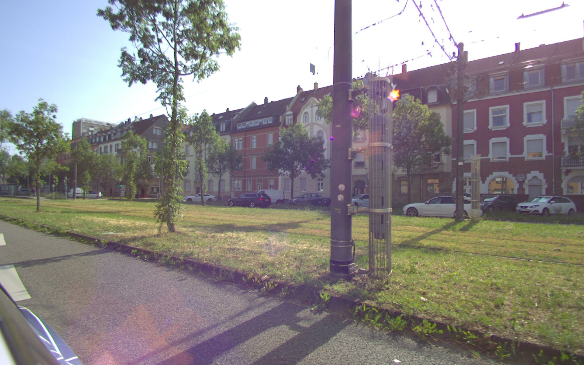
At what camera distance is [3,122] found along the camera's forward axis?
25.0 metres

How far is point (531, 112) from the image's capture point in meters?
28.9

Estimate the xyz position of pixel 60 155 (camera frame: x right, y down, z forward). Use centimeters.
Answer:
(-1336, -147, 1785)

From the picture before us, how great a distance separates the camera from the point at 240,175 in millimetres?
52268

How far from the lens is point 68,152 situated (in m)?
17.9

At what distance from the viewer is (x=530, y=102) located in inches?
1128

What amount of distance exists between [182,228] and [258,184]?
39.5 metres

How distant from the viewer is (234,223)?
44.1 ft

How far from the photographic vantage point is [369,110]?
431cm

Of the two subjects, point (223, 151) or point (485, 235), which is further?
point (223, 151)

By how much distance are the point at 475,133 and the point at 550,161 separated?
21.8 ft

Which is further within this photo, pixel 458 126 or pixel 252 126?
pixel 252 126

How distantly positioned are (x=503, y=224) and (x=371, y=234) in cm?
700

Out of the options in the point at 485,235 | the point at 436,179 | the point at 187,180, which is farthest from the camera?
the point at 187,180

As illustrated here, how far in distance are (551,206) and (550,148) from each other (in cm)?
1193

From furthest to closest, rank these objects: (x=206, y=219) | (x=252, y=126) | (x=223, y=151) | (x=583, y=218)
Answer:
1. (x=252, y=126)
2. (x=223, y=151)
3. (x=583, y=218)
4. (x=206, y=219)

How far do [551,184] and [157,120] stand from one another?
261 feet

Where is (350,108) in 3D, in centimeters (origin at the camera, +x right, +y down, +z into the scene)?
(99, -110, 473)

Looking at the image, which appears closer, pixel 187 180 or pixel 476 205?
pixel 476 205

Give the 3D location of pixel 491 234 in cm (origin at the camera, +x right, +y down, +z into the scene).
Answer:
(674, 170, 1001)

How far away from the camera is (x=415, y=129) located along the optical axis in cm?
2881

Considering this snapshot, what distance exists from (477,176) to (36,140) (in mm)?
36293

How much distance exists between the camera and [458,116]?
559 inches
